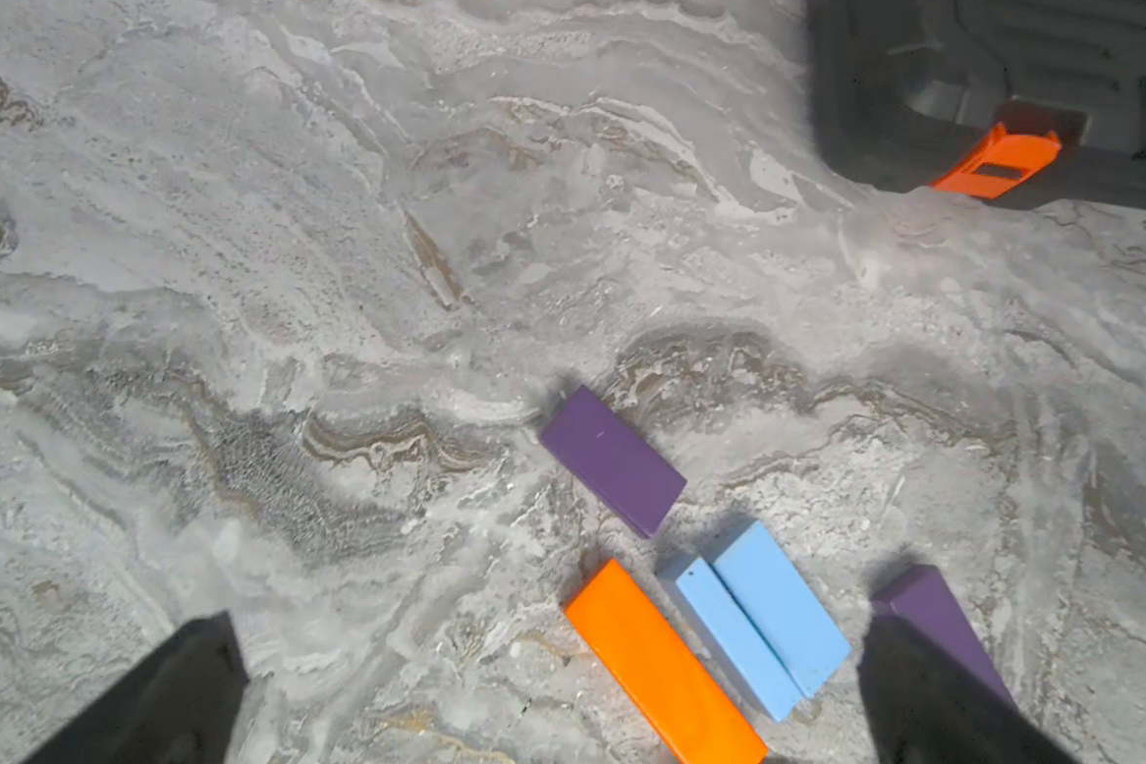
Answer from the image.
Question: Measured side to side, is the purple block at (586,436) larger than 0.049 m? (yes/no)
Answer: no

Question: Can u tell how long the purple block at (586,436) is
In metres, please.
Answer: 0.060

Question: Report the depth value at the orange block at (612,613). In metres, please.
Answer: 0.262

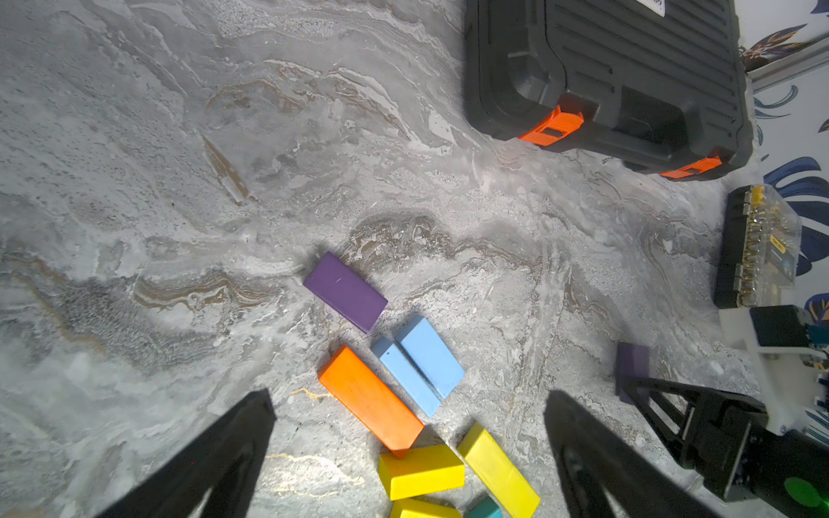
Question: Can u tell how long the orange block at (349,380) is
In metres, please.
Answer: 0.090

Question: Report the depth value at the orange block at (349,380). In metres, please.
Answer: 0.212

